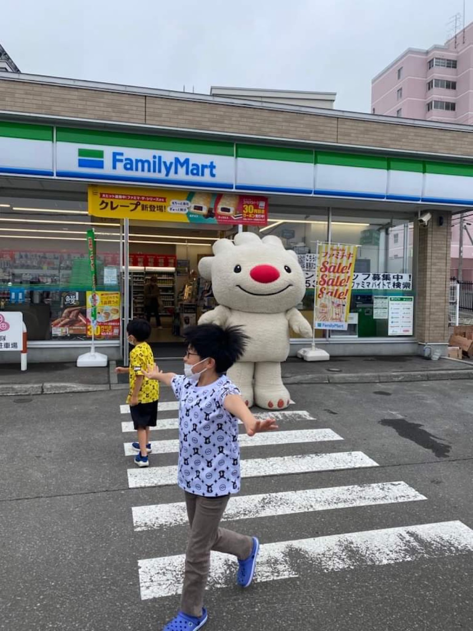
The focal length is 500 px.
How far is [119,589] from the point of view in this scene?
121 inches

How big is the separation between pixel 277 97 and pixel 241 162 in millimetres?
9455

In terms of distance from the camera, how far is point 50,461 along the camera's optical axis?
5.18m

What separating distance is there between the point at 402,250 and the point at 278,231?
3212 mm

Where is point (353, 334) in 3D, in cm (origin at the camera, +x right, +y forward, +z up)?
(275, 1167, -44)

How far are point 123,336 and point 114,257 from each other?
1669 millimetres

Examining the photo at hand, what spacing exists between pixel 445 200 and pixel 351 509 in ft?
28.7

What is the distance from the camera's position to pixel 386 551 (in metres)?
3.57

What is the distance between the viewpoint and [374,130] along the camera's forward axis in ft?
34.8

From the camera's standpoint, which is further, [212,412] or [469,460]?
[469,460]

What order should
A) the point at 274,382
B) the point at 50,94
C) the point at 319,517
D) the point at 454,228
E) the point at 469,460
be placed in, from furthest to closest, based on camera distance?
the point at 454,228 > the point at 50,94 > the point at 274,382 > the point at 469,460 > the point at 319,517

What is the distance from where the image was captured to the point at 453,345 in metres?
12.6

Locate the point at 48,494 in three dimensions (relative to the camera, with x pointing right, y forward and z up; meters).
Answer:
(-1.67, 4.42, -1.59)

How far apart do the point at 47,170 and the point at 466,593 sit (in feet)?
28.4

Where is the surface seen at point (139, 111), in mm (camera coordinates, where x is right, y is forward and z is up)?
(-1830, 9352, 3840)

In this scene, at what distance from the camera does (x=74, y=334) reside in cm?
1020

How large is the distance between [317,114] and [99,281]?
568 centimetres

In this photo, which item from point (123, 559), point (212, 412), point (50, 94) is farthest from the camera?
point (50, 94)

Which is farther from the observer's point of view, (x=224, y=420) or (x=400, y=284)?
(x=400, y=284)

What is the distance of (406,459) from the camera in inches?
215

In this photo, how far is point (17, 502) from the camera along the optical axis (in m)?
4.25

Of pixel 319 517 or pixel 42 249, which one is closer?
pixel 319 517

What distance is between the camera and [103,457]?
17.5ft
